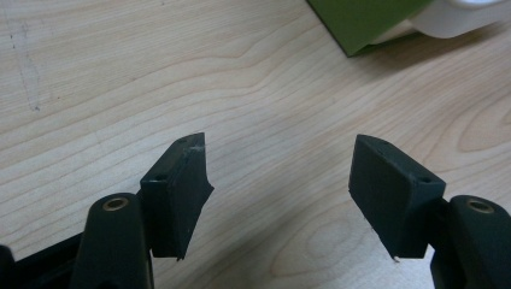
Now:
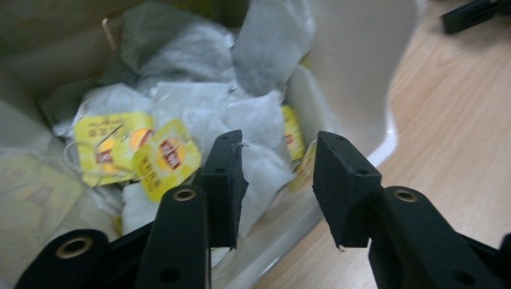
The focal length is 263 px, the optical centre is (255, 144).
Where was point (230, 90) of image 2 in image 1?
out of view
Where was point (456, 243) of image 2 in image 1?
on the gripper
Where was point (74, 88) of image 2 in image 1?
out of view
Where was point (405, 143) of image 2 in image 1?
out of view
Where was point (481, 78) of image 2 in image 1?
out of view
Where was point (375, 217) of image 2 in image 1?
on the gripper
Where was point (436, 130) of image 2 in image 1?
out of view
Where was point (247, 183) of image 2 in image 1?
moved
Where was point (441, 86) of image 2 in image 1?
out of view
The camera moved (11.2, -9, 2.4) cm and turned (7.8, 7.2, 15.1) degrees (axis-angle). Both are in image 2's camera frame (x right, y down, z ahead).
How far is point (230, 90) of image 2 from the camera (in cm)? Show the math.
Same point in image 1: out of view, so can't triangulate
Estimated depth ≈ 13.4 cm
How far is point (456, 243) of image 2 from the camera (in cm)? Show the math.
Same point in image 1: it moves with the camera, so can't triangulate
Estimated depth ≈ 5.3 cm
